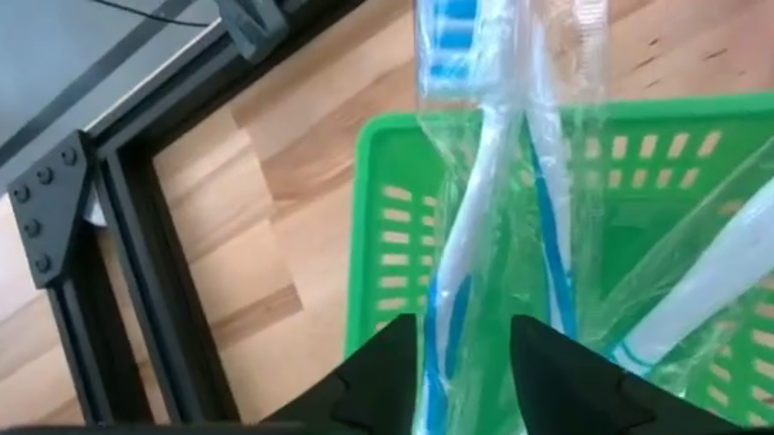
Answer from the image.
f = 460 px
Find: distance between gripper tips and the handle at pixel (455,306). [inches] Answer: 0.4
